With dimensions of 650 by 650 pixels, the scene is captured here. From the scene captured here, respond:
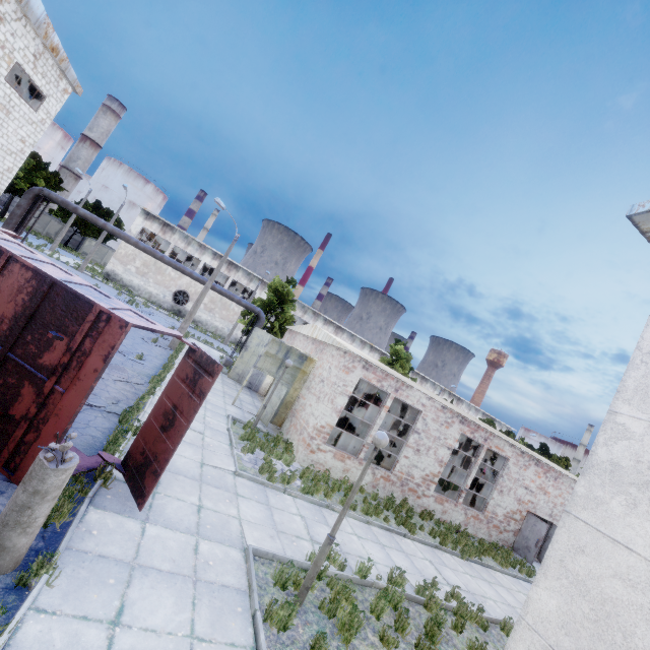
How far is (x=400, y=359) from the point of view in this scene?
33156 mm

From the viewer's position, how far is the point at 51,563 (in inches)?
162

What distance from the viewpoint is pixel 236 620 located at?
502cm

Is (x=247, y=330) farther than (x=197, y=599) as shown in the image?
Yes

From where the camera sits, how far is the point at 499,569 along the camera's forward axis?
43.5ft

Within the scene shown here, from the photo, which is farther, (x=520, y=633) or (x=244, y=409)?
(x=244, y=409)

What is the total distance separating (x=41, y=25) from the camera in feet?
48.2

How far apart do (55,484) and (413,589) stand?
882 cm

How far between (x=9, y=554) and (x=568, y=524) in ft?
22.1

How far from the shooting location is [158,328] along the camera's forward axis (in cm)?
639

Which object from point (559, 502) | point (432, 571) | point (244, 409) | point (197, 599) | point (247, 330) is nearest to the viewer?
point (197, 599)

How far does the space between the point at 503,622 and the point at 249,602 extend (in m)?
7.84

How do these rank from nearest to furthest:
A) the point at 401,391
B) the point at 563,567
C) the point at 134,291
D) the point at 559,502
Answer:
the point at 563,567 < the point at 401,391 < the point at 559,502 < the point at 134,291

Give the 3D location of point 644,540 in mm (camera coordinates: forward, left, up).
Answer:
(3316, -3259, -2202)

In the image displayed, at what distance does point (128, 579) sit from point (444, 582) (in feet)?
30.3

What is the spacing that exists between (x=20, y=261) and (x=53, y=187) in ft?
180

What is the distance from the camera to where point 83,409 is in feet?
28.1

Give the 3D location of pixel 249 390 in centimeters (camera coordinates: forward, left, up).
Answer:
(2188, 509, -441)

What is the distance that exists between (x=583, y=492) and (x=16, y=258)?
31.5 ft

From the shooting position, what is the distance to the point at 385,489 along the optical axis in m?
14.6

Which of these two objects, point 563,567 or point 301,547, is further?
point 301,547

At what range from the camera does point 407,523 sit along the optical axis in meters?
12.5

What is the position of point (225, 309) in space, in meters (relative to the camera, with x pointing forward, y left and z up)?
(44.12, 13.44, 2.14)
